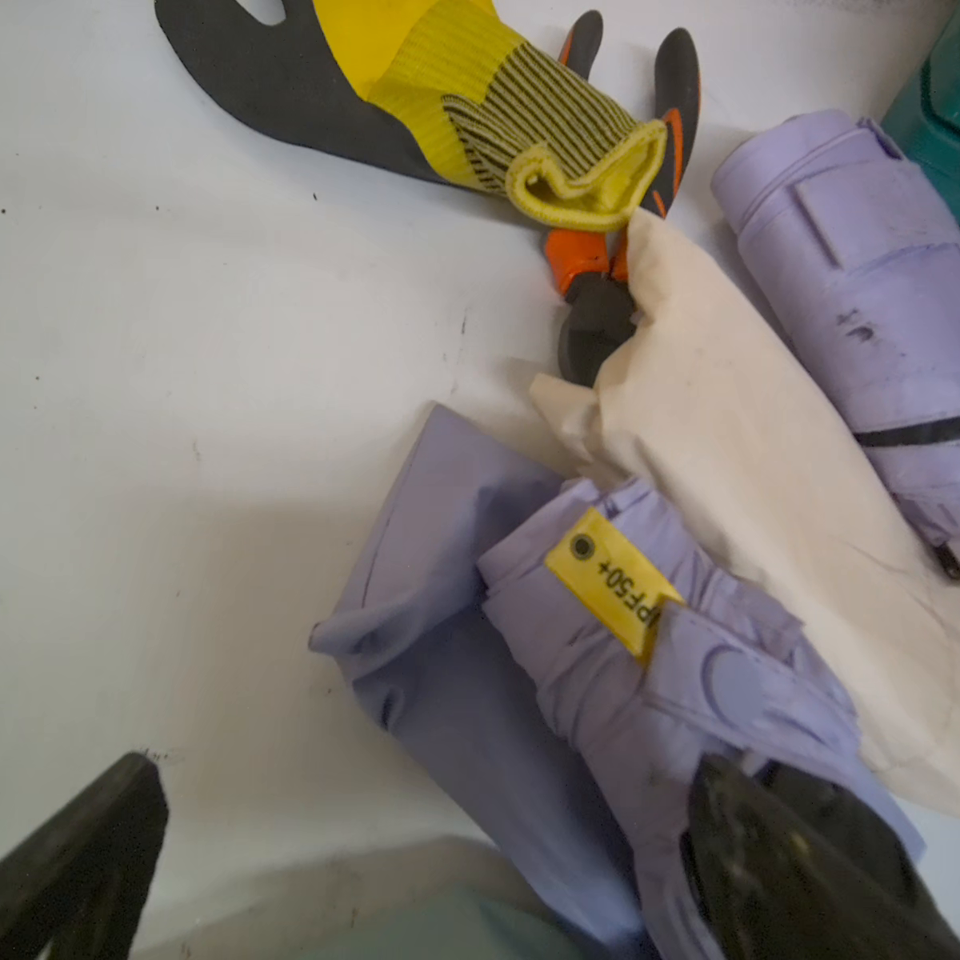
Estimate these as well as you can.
In the gripper's forward direction, the gap from the tips to the cream sleeve at (742,500) measures 0.056m.
The in-plane displacement between the gripper axis and the cream sleeve at (742,500) amounts to 0.080m to the right and 0.023m up.
From the hand's current position, the lilac umbrella at (658,663) is to the right.
